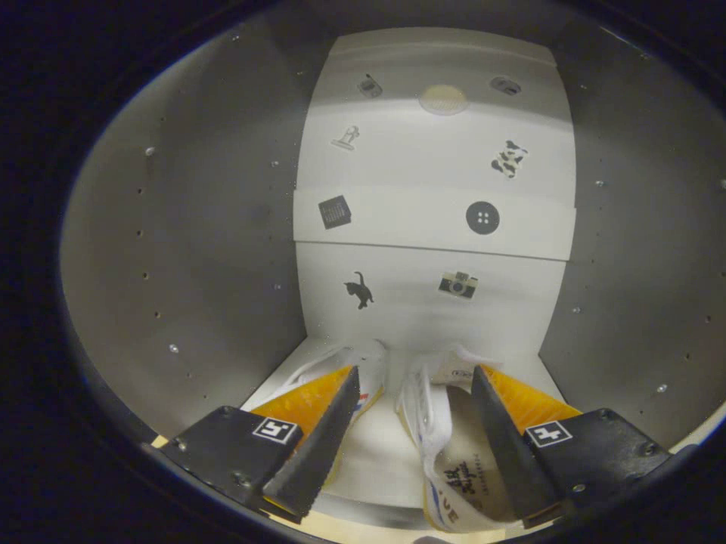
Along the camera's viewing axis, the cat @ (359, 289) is 12.0 in out.
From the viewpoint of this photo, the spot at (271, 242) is 10.6 in away.
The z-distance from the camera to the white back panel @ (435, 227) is 10.2 in.
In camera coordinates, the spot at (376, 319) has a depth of 12.2 in.
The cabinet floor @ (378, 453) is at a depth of 6.2 in.
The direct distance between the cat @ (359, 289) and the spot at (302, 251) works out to 3.7 in.
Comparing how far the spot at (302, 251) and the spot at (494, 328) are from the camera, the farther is the spot at (302, 251).
